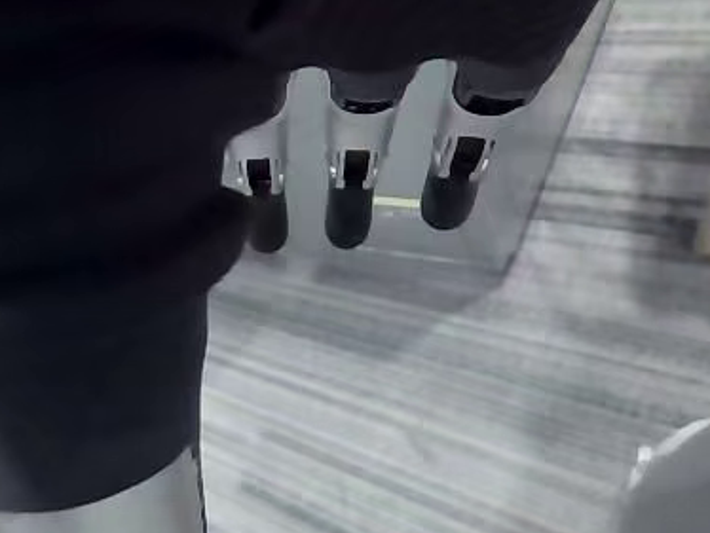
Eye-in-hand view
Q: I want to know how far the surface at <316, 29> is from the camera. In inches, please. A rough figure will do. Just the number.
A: 3
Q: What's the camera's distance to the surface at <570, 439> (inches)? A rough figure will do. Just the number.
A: 22
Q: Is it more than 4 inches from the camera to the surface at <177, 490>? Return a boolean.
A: False
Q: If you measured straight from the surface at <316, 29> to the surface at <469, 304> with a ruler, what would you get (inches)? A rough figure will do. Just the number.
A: 23
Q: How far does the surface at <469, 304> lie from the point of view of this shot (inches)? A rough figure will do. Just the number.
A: 25
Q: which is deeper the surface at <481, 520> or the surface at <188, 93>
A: surface at <481, 520>
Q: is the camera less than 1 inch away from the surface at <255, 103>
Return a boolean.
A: False
